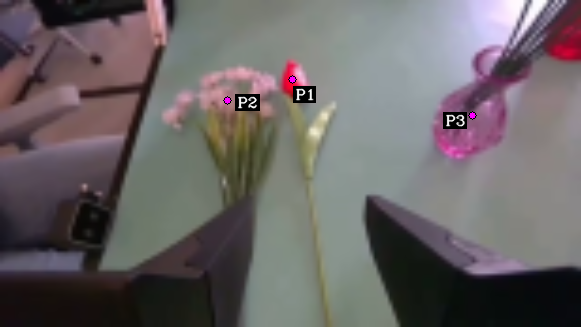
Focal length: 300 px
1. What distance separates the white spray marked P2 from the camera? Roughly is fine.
352 millimeters.
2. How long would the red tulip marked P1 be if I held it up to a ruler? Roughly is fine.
42 millimeters.
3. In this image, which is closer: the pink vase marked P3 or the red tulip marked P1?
The pink vase.
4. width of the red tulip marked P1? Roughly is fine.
30 millimeters.
